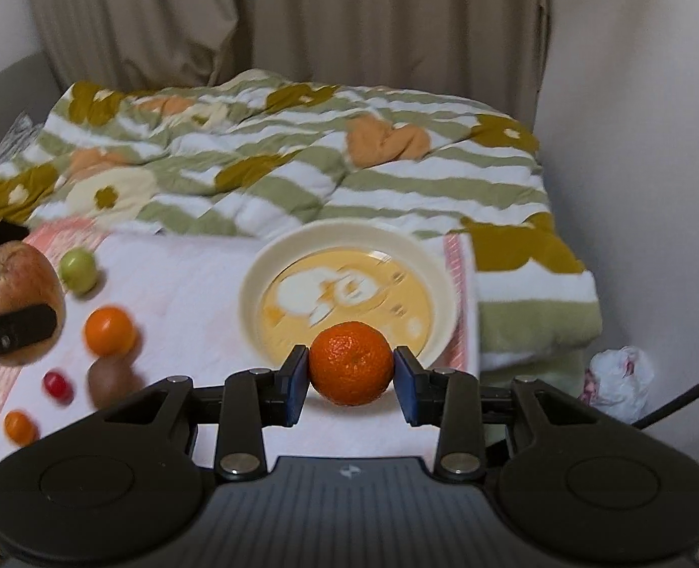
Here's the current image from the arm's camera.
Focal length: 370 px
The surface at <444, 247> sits 43 cm from the camera.
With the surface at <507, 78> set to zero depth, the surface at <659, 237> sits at -66 cm.
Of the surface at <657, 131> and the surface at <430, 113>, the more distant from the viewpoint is the surface at <430, 113>.
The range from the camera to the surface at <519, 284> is 50 cm.
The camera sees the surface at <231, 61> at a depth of 123 cm.
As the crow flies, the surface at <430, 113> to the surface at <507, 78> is 46 cm.
